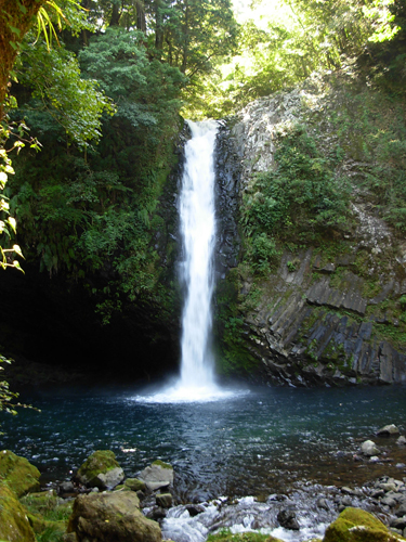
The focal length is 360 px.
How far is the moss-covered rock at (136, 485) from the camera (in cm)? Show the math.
Endpoints: (124, 481), (145, 488)
Real size: about 30.3 cm
Size in pixels = sqrt((145 - 124)^2 + (488 - 481)^2) = 22 px
Distance = focal length * real size / size in pixels = 360 * 30.3 / 22 = 495.8 cm
